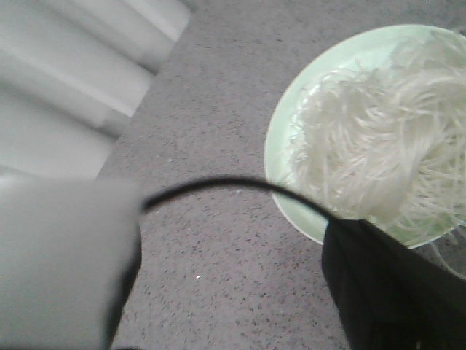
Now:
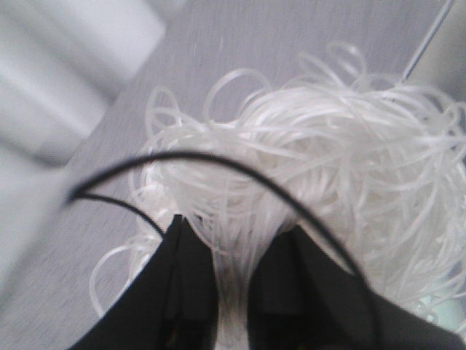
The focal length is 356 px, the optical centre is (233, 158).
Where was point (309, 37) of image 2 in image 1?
out of view
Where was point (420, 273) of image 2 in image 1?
out of view
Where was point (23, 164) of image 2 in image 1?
[127, 66]
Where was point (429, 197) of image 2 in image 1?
out of view
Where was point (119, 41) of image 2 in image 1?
out of view
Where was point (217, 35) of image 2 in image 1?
out of view
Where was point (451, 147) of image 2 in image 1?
out of view
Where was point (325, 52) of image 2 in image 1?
out of view
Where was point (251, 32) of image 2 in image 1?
out of view
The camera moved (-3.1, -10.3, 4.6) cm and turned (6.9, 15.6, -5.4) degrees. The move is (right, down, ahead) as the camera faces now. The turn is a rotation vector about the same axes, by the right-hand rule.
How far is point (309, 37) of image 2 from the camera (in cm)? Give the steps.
In image 1: out of view, so can't triangulate
Estimated depth ≈ 39.4 cm
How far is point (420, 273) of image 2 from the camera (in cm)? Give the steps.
In image 1: out of view, so can't triangulate
Estimated depth ≈ 12.6 cm
